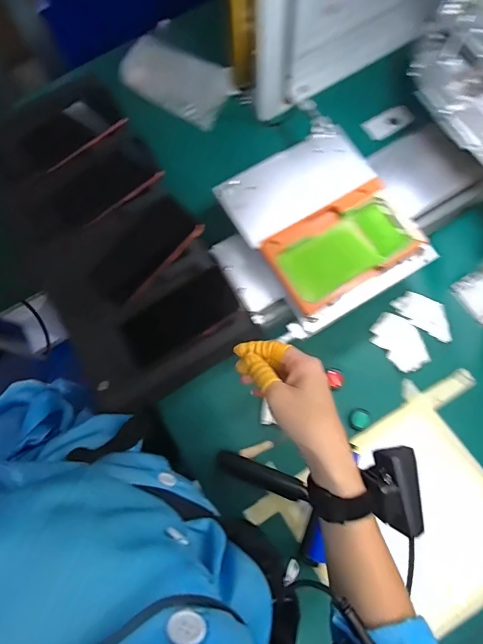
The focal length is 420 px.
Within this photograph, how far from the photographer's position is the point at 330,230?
531mm

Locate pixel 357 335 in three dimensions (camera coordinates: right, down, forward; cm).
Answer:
(17.8, 2.1, 63.1)

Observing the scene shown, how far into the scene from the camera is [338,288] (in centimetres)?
52.4

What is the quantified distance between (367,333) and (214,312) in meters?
0.236

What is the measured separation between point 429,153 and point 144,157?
41.3 centimetres

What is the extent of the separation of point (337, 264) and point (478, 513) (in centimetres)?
39.3

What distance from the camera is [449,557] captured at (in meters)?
0.558

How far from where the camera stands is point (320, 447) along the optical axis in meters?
0.336

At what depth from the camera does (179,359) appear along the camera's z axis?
54.6 cm

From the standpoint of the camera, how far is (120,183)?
61.9cm

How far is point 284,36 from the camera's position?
0.599 meters

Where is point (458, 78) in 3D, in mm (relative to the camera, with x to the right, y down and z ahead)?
(249, -279, 476)

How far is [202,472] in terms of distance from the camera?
0.591 meters

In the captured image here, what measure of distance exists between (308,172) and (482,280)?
0.310 metres

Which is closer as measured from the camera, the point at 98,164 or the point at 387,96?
the point at 98,164

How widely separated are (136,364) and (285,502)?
0.283 m

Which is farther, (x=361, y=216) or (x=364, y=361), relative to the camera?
(x=364, y=361)

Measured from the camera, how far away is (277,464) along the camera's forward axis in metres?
0.595

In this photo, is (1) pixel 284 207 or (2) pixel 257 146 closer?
(1) pixel 284 207

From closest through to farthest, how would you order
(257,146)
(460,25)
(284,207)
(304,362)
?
(304,362)
(460,25)
(284,207)
(257,146)

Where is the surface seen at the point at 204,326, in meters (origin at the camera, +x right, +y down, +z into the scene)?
(-0.051, 0.006, 0.575)

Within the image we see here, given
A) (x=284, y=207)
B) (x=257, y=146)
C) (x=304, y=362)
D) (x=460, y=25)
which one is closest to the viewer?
(x=304, y=362)

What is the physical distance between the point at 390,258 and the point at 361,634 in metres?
0.397
